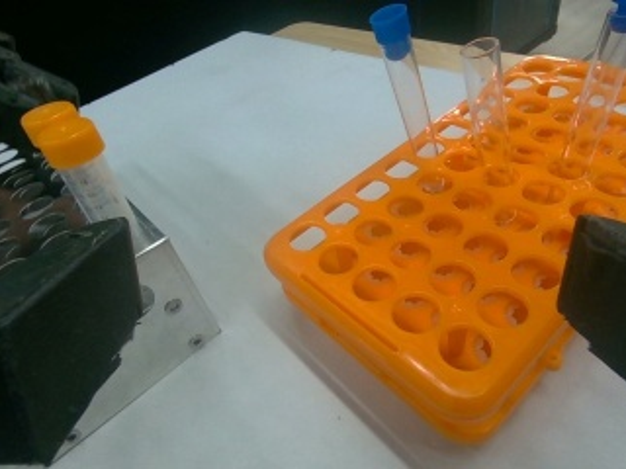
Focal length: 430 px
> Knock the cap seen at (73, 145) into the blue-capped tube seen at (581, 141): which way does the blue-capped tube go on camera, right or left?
right
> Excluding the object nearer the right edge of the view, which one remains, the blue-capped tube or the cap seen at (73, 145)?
the cap
